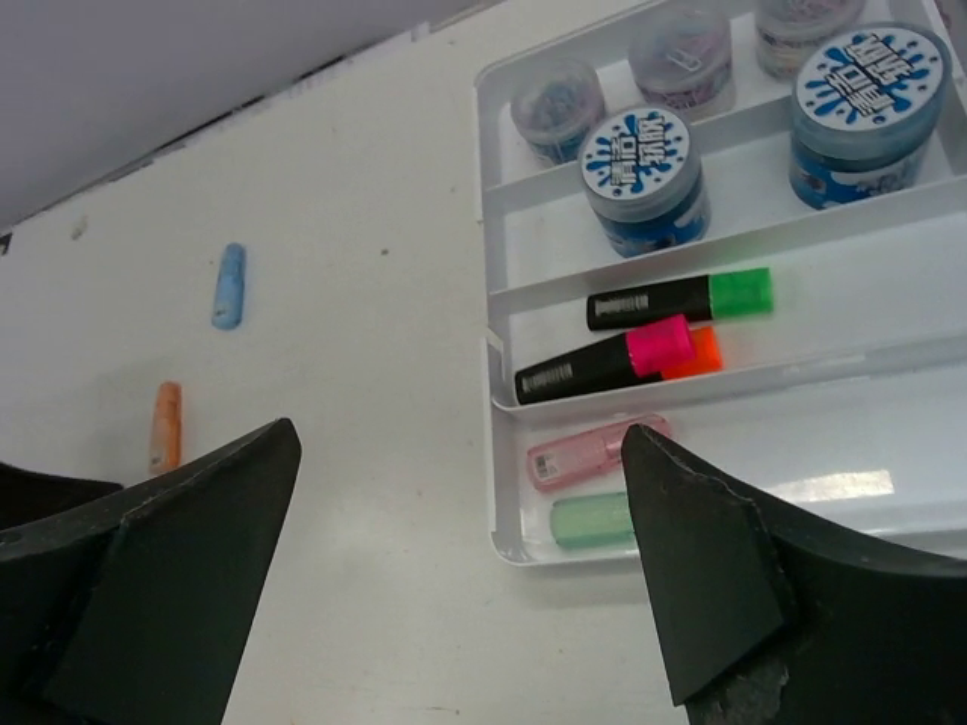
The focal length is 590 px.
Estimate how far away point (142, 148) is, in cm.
71.6
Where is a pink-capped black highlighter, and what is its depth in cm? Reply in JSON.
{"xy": [605, 360], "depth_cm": 33.1}
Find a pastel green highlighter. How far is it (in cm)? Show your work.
Position in the image: (590, 520)
Edges: (587, 496), (594, 549)
Size in pixels = sqrt((594 - 587)^2 + (549 - 496)^2) = 53 px
True size ≈ 2.9 cm
Depth = focal length * true size / size in pixels = 590 * 2.9 / 53 = 32.3 cm
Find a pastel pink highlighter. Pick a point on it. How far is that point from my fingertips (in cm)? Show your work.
Where the fingertips would meet: at (458, 437), depth ≈ 14.9 cm
Pastel pink highlighter: at (580, 453), depth ≈ 34.2 cm
Forward = object depth - fingertip depth = 34.2 - 14.9 = 19.3 cm
Right of the fingertips ≈ 6.2 cm
Down from the fingertips ≈ 3.1 cm
Total distance = sqrt(forward^2 + right^2 + down^2) = sqrt(19.3^2 + 6.2^2 + 3.1^2) = 20.5 cm
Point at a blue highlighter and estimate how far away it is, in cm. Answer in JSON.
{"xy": [228, 286], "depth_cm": 53.1}
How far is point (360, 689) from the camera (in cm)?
37.2
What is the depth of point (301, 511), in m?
0.435
